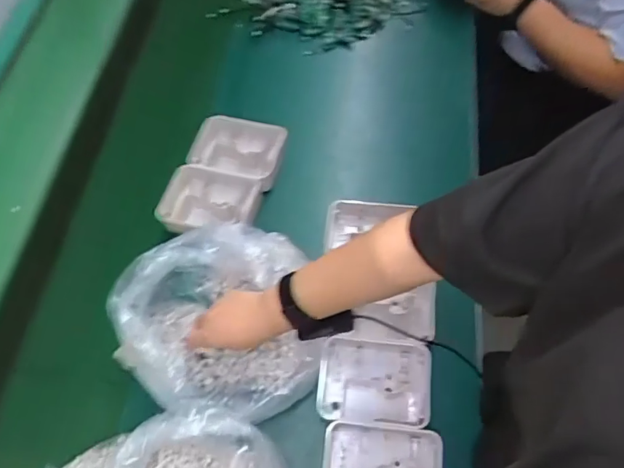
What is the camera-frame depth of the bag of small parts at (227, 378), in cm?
60.3
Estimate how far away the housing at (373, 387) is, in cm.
61.0
